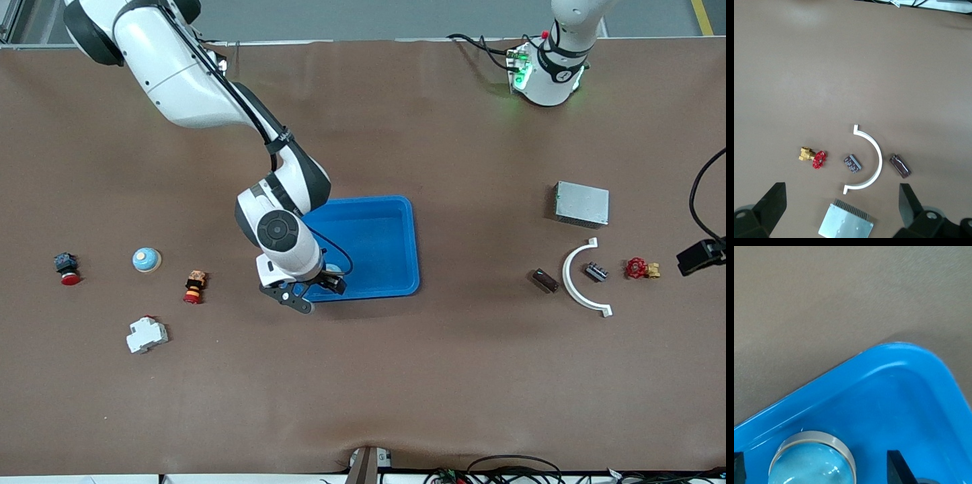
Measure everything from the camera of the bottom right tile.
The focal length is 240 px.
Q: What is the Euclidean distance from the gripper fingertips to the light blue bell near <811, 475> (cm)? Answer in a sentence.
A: Distance from the claw tips to the light blue bell near <811, 475> is estimated at 1.6 centimeters.
